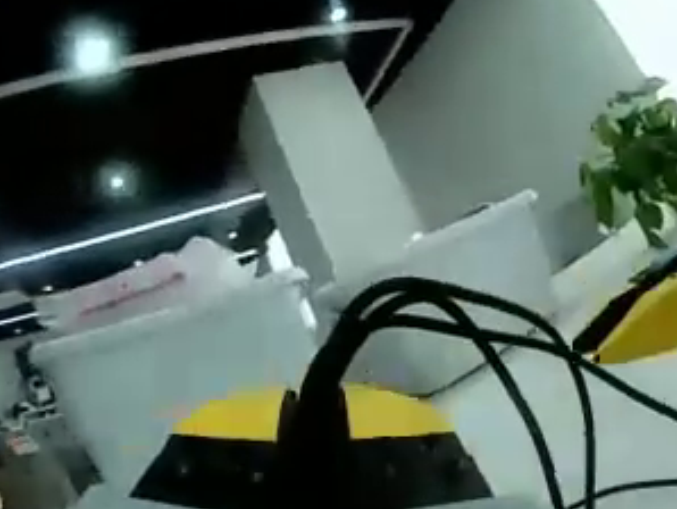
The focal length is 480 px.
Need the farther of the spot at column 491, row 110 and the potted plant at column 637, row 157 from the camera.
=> the spot at column 491, row 110
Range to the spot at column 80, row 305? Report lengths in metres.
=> 0.68m
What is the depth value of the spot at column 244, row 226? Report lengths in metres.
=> 6.11m
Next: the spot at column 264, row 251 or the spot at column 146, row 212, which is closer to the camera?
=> the spot at column 146, row 212
